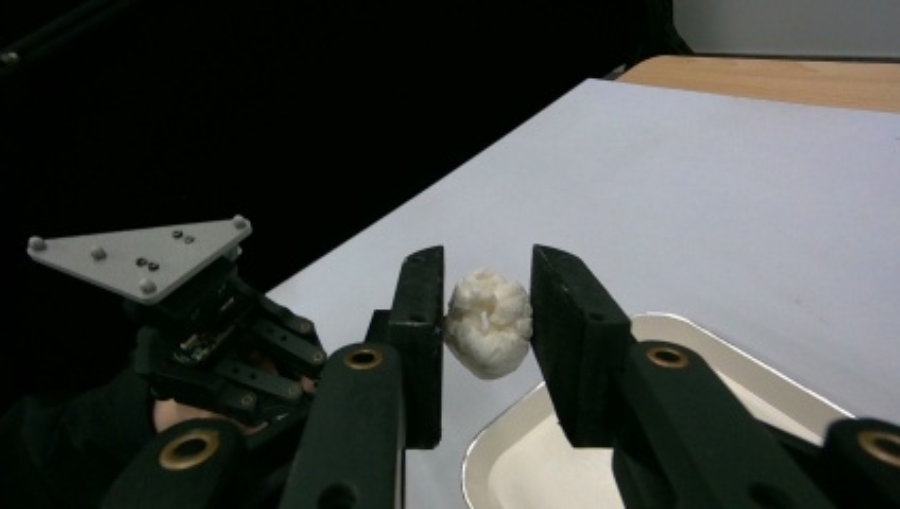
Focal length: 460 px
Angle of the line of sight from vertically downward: 58°
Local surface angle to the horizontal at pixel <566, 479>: 1°
